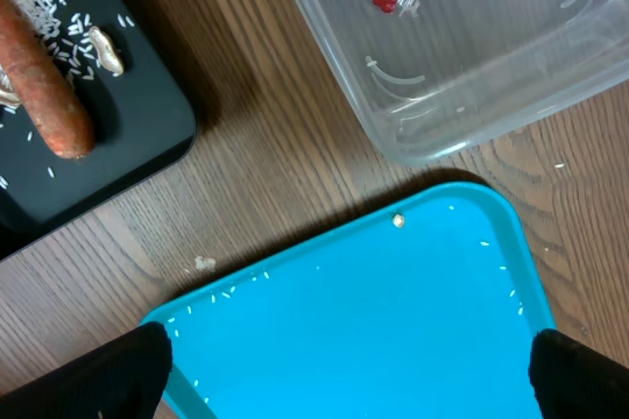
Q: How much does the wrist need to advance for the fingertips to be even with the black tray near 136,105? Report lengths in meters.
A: 0.173 m.
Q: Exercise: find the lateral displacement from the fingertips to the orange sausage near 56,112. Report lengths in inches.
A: My estimate is 6.7 in to the left.
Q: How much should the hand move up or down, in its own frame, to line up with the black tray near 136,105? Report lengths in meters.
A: It's 0.027 m up.
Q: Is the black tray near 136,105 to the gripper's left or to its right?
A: Left, that's it.
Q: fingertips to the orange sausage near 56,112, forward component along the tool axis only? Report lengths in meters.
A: 0.148 m.
